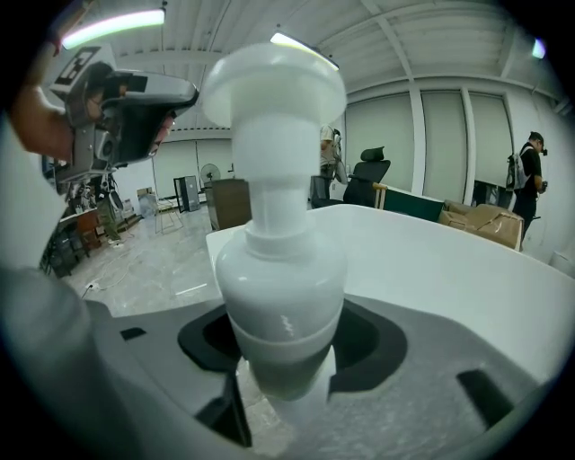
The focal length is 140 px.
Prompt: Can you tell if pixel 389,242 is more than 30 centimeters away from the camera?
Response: Yes

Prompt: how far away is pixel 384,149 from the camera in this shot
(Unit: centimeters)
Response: 221.3 centimeters

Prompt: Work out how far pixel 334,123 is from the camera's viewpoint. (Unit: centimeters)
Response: 284.9 centimeters

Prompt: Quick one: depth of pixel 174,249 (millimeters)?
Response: 1430 millimeters

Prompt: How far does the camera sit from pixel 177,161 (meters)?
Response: 4.094 meters

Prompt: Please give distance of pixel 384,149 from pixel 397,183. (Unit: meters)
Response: 0.751 meters

